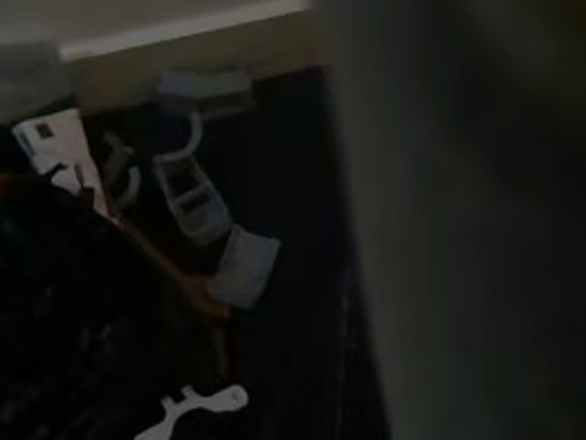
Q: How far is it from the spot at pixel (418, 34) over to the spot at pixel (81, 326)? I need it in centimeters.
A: 60.7 cm
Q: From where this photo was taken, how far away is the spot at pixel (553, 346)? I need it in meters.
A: 0.052 m
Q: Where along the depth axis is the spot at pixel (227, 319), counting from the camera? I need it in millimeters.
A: 699 mm
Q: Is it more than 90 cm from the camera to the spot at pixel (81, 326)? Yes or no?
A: no
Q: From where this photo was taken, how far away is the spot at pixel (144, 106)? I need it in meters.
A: 0.774 m
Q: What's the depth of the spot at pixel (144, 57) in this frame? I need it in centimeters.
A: 73.3 cm
